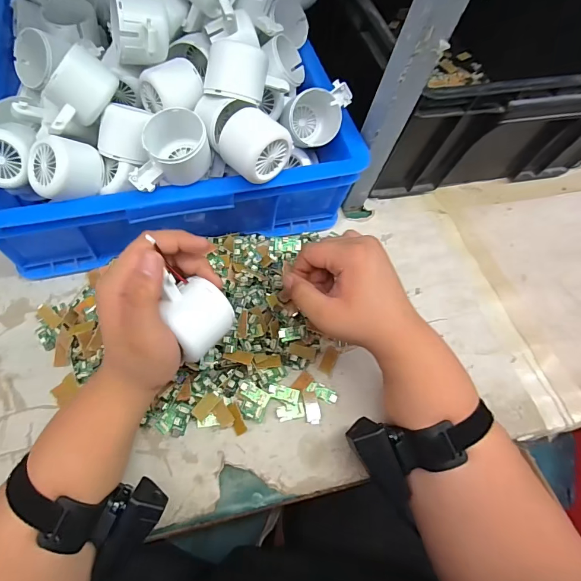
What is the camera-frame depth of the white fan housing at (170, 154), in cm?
35.2
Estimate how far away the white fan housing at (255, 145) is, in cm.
35.5
